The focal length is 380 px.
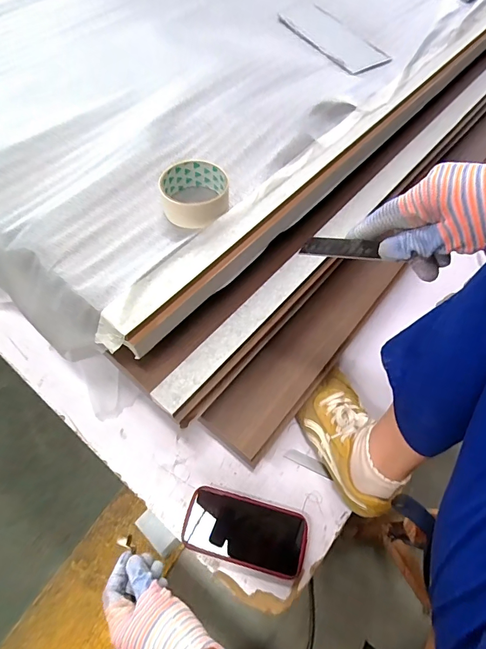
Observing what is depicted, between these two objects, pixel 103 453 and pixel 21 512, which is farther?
pixel 21 512

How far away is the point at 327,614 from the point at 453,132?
0.995m

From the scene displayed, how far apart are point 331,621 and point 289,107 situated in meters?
0.859

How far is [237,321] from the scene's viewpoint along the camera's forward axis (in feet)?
1.736

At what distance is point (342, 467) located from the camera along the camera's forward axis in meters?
0.541

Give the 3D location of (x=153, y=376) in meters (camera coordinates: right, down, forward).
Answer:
(-0.115, 0.066, 0.485)

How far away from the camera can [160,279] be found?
0.447 meters

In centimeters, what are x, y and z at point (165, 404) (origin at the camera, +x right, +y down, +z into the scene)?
(-9.6, 9.8, 46.8)

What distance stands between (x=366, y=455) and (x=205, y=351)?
25.6cm

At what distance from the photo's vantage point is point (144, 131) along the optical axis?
1.850 ft

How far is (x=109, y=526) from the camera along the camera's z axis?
70.4 centimetres

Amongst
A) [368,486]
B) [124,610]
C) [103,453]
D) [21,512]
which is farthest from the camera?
[21,512]

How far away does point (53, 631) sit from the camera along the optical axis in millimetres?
631

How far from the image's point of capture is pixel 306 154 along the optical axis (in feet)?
1.846

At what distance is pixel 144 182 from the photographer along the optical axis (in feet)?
1.714

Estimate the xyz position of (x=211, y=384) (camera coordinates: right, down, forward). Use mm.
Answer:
(-41, 79, 498)

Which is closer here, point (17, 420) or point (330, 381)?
point (330, 381)

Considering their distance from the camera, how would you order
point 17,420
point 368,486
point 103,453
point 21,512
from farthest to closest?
point 17,420, point 21,512, point 103,453, point 368,486

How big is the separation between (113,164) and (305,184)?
271mm

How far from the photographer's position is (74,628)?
636 millimetres

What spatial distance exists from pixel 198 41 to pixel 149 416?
0.746 meters

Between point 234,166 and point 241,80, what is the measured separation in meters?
0.209

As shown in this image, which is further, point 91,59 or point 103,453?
point 91,59
